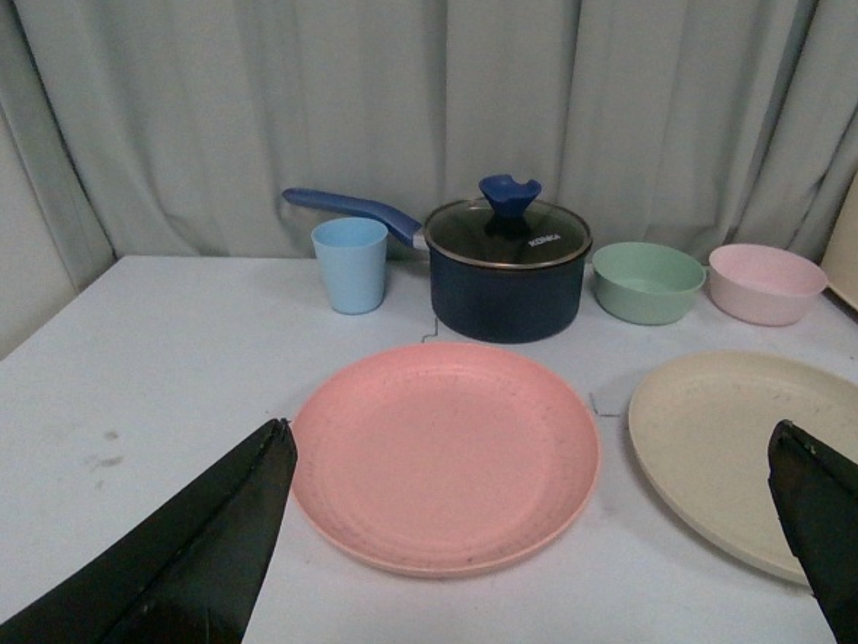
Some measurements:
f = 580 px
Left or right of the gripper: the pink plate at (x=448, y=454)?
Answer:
left
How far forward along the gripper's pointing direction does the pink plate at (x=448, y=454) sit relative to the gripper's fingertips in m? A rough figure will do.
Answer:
0.25 m
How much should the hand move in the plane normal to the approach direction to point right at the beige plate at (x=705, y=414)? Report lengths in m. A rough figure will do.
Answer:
right by 0.19 m / down by 0.25 m
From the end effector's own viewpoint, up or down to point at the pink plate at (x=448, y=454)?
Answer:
down
